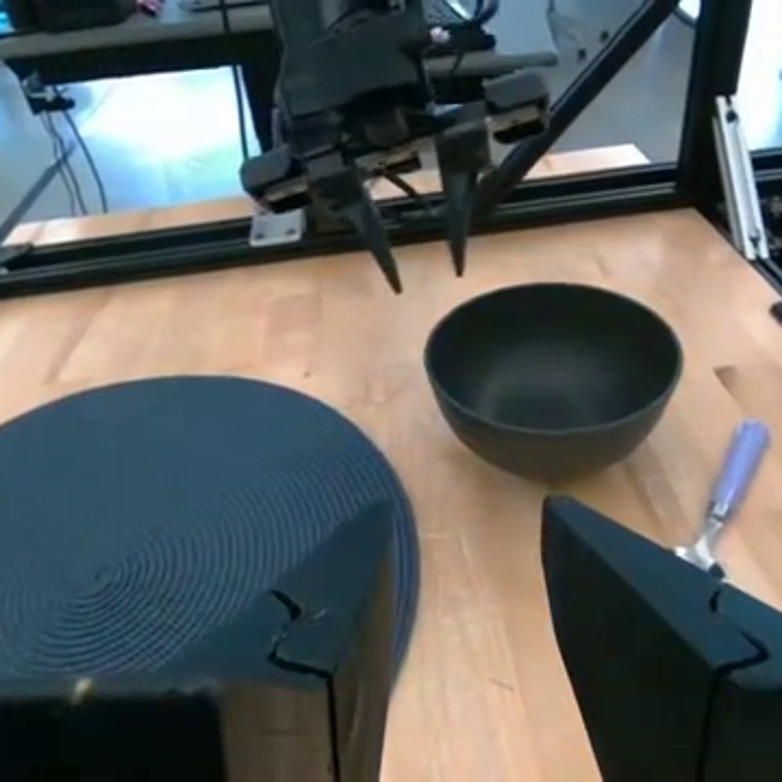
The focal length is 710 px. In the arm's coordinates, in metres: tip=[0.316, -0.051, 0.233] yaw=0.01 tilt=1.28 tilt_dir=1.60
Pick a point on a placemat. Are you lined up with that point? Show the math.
Placemat: at (70, 552)
Where the gripper would land if lowered straight down: below the image
Offset right in the image ≈ -0.225 m
Offset up in the image ≈ 0.204 m
Image right, in the arm's axes = (cos(yaw), sin(yaw)) = (cos(0.01), sin(0.01)) = (1.000, 0.010)
Image up, in the arm's axes = (-sin(yaw), cos(yaw)) = (-0.010, 1.000)
Move = offset right * image right + offset up * image up = -0.225 * (1.000, 0.010) + 0.204 * (-0.010, 1.000) = (-0.227, 0.202) m
Goal = tip + move = (0.316, -0.051) + (-0.227, 0.202) = (0.089, 0.151) m
Length of the move = sqrt((-0.227)^2 + 0.202^2) = 0.304 m
Lined up (within 0.02 m)? 0.304 >= 0.02, so no
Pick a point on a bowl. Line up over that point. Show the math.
Bowl: at (552, 381)
Where the gripper would land if lowered straight down: below the image
Offset right in the image ≈ 0.077 m
Offset up in the image ≈ 0.307 m
Image right, in the arm's axes = (cos(yaw), sin(yaw)) = (cos(0.01), sin(0.01)) = (1.000, 0.010)
Image up, in the arm's axes = (-sin(yaw), cos(yaw)) = (-0.010, 1.000)
Move = offset right * image right + offset up * image up = 0.077 * (1.000, 0.010) + 0.307 * (-0.010, 1.000) = (0.074, 0.308) m
Goal = tip + move = (0.316, -0.051) + (0.074, 0.308) = (0.390, 0.257) m
Length of the move = sqrt(0.074^2 + 0.308^2) = 0.317 m
Already lined up (within 0.02 m)? 0.317 >= 0.02, so no
